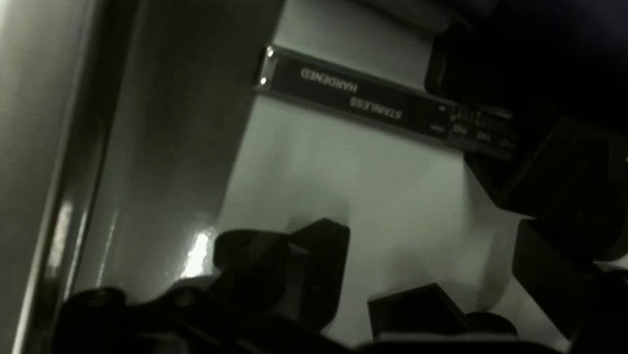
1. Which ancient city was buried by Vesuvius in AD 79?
Pompeii
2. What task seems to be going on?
Handling a measuring tool
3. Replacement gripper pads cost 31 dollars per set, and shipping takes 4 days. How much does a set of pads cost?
A set of replacement gripper pads costs 31 dollars.
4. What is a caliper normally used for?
It is used to measure the dimensions of objects precisely.
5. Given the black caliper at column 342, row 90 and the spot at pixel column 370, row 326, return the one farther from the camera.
The spot at pixel column 370, row 326 lies farther out.
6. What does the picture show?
A dim close-up shows a measuring tool marked "STAINLESS HARDENED" on a pale surface beside a shiny metal edge, with dark gripper parts around it.
